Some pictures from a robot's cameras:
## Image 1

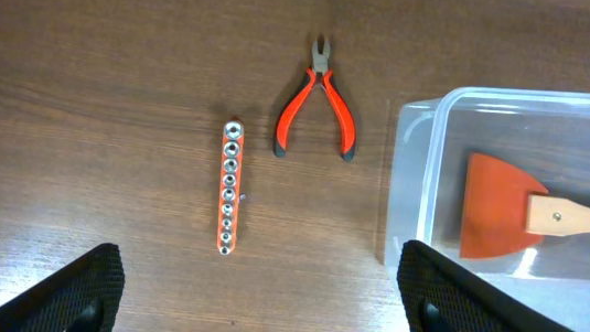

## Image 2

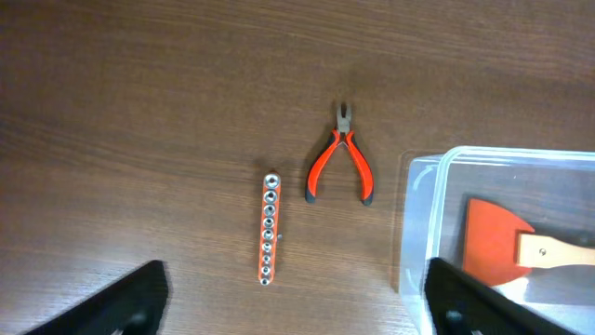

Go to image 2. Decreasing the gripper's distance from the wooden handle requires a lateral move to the right.
